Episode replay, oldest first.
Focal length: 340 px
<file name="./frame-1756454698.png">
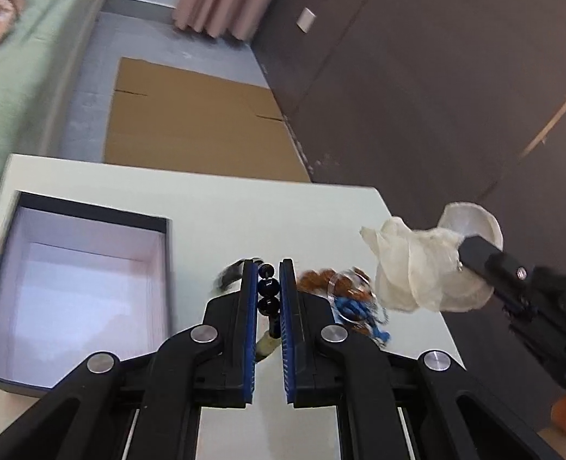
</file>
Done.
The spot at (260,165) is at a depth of 43.1 in.
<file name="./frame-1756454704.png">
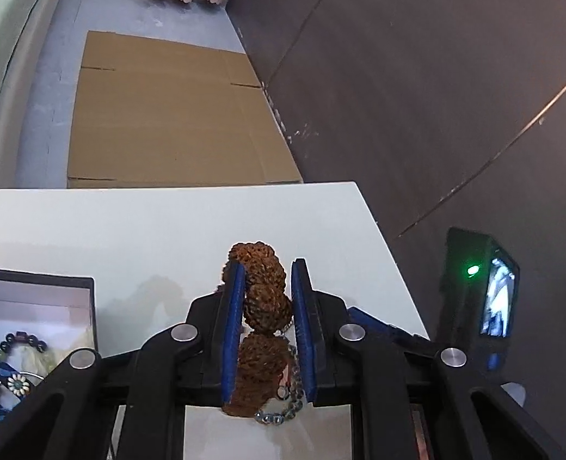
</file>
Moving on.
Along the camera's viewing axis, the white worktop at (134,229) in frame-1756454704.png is 9.8 in out.
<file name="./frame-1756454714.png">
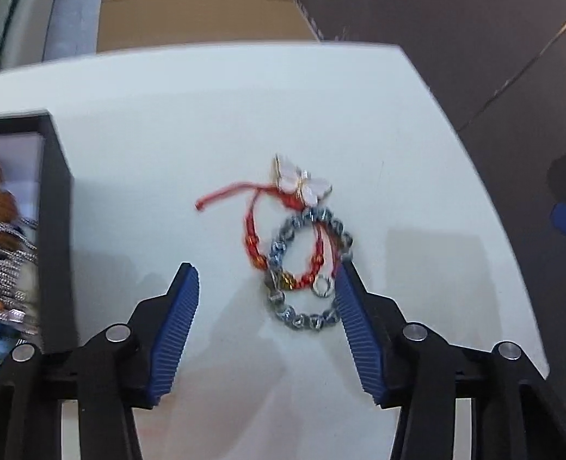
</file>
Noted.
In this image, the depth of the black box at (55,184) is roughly 4.9 in.
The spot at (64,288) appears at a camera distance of 5.1 in.
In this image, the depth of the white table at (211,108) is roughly 8.1 in.
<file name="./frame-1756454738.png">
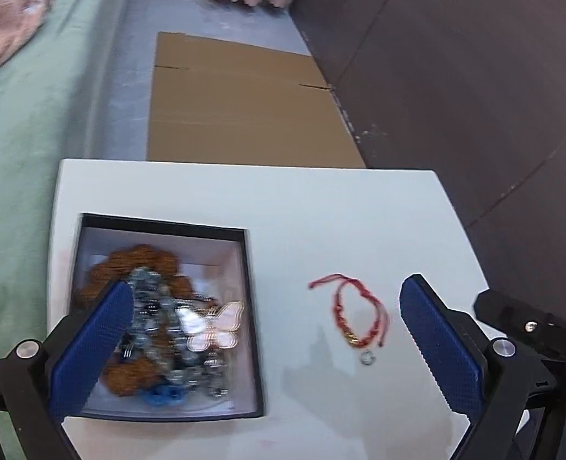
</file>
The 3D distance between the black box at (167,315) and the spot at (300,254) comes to 5.3 in.
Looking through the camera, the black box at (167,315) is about 7.6 in away.
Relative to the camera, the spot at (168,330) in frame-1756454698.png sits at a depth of 6.8 in.
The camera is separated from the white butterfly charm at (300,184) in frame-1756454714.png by 8.2 in.
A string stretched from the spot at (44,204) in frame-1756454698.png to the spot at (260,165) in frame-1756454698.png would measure 37.4 in.
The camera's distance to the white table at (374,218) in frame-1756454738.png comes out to 13.6 in.
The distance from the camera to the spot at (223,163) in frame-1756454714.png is 7.7 in.
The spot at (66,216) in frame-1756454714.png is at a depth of 5.6 in.
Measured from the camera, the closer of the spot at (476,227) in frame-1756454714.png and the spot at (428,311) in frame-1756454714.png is the spot at (428,311) in frame-1756454714.png.
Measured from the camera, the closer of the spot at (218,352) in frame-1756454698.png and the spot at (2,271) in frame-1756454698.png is the spot at (218,352) in frame-1756454698.png.
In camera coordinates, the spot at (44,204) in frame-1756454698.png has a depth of 6.7 in.
